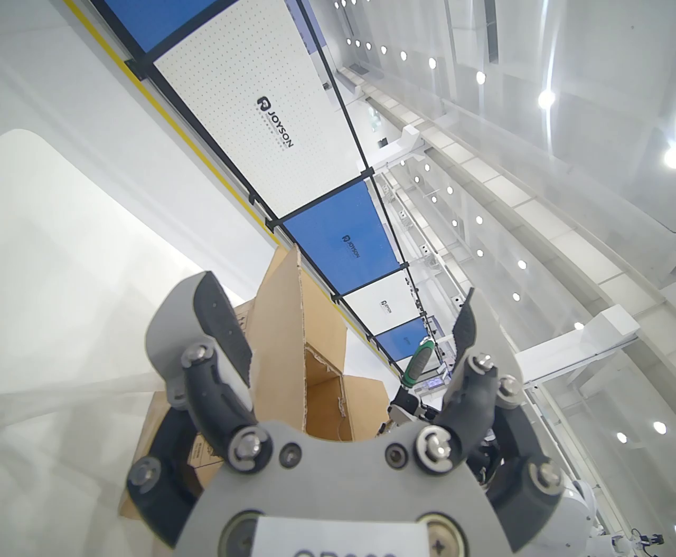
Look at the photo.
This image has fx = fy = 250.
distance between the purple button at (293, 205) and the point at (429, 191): not visible
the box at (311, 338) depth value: 1.6ft
